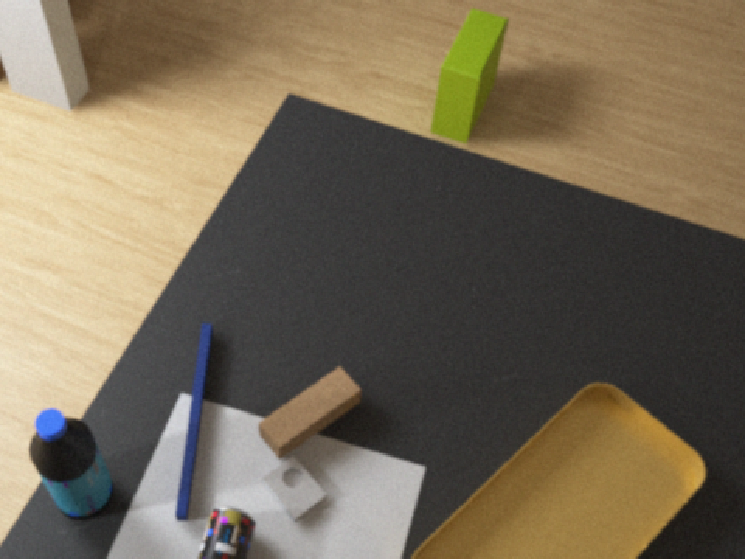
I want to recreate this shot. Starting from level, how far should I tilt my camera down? 55°.
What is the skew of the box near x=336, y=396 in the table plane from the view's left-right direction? 40°.
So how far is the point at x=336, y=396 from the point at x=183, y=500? 0.222 metres.
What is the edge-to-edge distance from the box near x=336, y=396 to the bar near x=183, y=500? 0.075 metres.
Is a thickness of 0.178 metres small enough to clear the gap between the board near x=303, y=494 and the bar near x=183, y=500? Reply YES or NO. NO.
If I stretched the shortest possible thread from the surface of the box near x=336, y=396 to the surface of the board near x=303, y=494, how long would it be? 0.008 metres.
